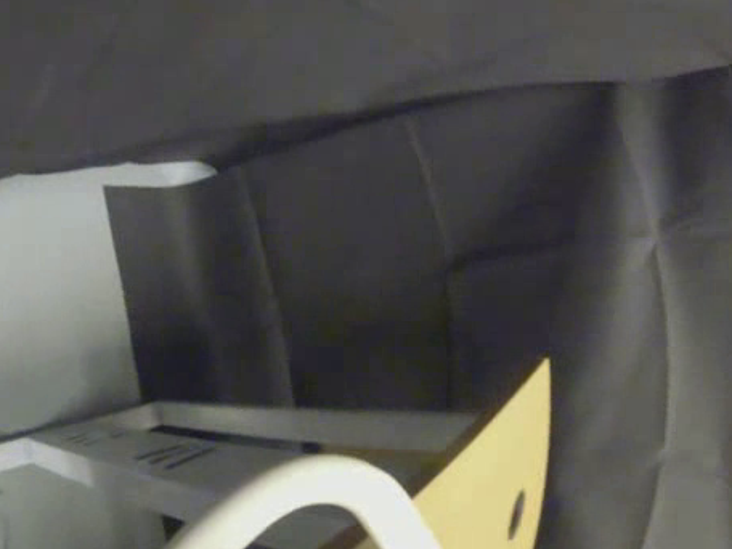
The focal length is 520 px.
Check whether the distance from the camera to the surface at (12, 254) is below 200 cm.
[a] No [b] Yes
[b] Yes
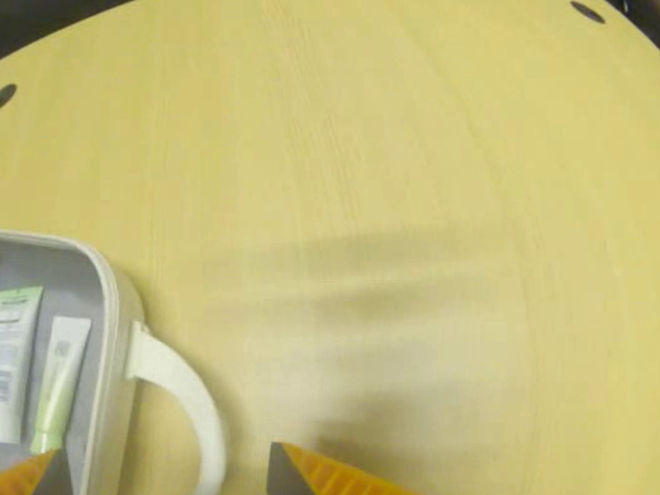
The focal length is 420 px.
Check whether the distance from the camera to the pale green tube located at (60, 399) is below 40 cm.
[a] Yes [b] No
[a] Yes
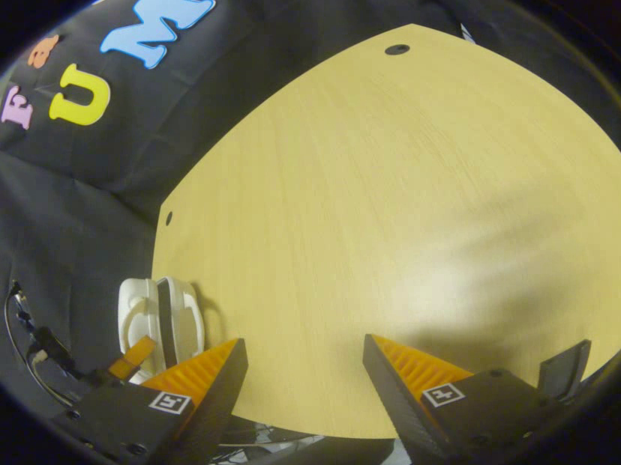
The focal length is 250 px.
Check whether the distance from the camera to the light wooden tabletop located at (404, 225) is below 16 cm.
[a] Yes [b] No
[b] No
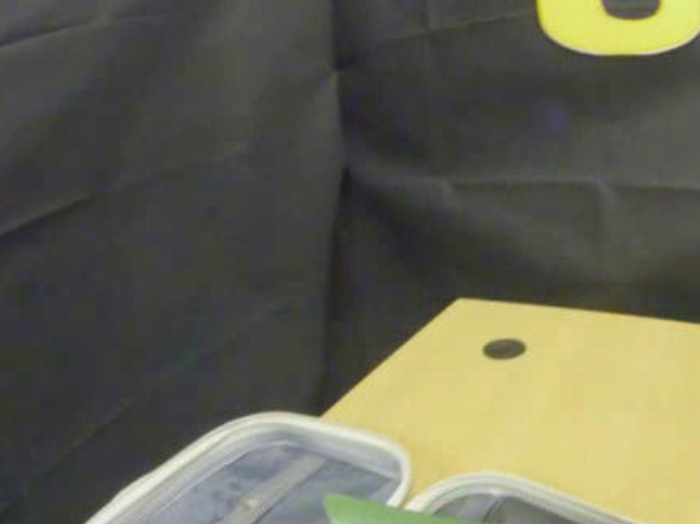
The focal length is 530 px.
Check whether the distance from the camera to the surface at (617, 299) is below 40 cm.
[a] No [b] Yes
[a] No
